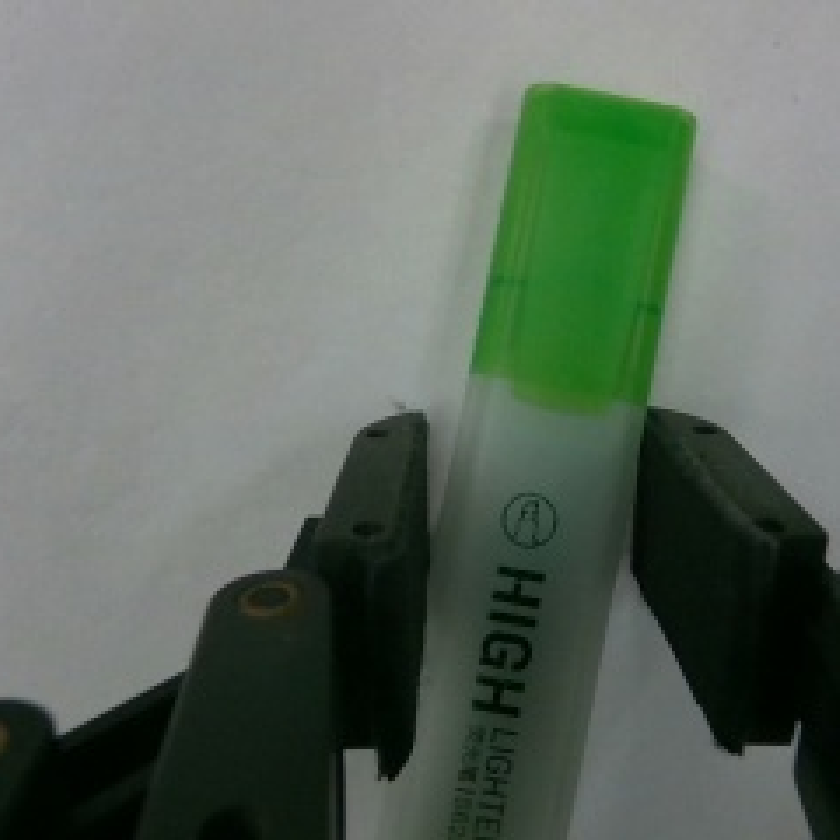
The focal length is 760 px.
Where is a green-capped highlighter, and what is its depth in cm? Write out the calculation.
Location: (530, 530)
Edges: (457, 458), (632, 492)
Apparent size = √((632 − 457)² + (492 − 458)²) = 178 px
Real size ≈ 2.1 cm
Distance = focal length × real size ÷ apparent size = 760 × 2.1 ÷ 178 = 9.0 cm
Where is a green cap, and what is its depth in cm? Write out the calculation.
Location: (600, 169)
Edges: (500, 236), (668, 267)
Apparent size = √((668 − 500)² + (267 − 236)²) = 171 px
Real size ≈ 2.3 cm
Distance = focal length × real size ÷ apparent size = 760 × 2.3 ÷ 171 = 10.2 cm
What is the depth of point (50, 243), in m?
0.112
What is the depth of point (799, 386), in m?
0.111
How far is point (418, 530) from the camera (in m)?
0.081
